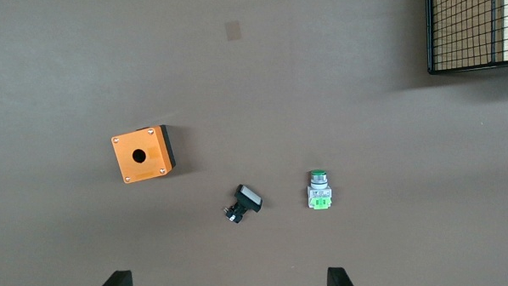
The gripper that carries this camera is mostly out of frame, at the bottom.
In the wrist view, the vertical jog that puts the tool tip in line with the orange box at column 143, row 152 is 0.029 m up.
The sideways correction needed to align the end effector with the orange box is 0.165 m left.
